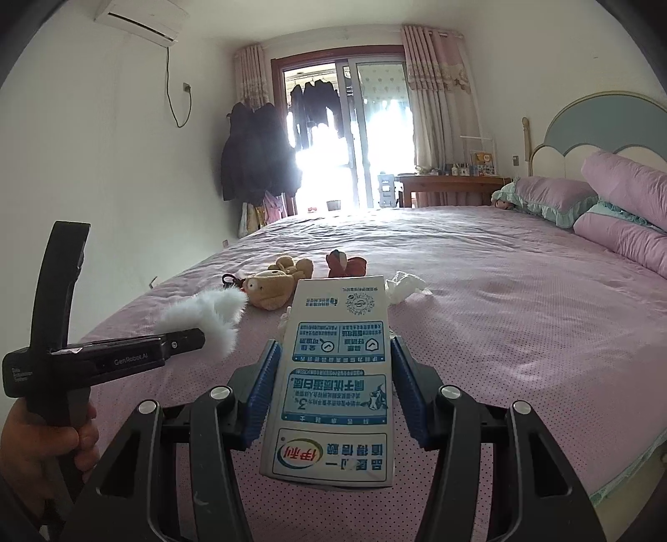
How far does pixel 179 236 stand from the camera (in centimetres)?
158.8

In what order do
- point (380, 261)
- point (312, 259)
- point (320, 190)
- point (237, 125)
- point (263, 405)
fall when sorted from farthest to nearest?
1. point (320, 190)
2. point (237, 125)
3. point (312, 259)
4. point (380, 261)
5. point (263, 405)

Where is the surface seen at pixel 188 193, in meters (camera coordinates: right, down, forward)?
(-1.100, -0.660, 1.654)

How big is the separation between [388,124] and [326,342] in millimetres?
2954

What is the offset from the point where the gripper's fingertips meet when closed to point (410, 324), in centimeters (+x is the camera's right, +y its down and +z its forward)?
(9.8, 2.1, 18.4)

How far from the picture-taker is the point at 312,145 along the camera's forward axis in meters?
2.729

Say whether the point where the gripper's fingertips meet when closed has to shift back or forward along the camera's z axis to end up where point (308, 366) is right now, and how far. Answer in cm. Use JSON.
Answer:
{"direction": "back", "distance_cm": 2.5}

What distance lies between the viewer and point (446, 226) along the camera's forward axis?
0.914 meters

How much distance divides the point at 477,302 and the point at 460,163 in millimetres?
2494

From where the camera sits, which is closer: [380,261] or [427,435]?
[427,435]

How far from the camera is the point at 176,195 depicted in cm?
152.3

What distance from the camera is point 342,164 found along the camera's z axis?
2.704 m

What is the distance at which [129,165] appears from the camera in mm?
1051

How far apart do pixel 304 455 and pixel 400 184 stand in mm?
2236

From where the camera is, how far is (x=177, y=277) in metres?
0.617

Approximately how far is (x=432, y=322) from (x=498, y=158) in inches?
98.44

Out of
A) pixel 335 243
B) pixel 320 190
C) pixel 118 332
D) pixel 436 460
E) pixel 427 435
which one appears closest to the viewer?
pixel 427 435

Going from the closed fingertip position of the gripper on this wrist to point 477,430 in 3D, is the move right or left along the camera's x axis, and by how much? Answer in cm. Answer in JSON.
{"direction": "right", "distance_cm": 3.9}

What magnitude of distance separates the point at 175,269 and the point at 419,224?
1.573m

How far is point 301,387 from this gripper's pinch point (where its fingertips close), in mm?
36

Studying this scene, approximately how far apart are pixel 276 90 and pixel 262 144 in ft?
2.911

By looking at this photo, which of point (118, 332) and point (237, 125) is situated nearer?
point (118, 332)

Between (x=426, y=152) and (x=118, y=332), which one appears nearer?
(x=118, y=332)

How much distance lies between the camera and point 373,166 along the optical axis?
2591mm

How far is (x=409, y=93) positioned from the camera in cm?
205.3

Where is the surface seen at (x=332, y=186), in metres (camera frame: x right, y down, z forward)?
(-0.004, -1.065, 2.812)

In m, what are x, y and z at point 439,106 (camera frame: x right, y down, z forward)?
(1.085, -1.761, 2.000)
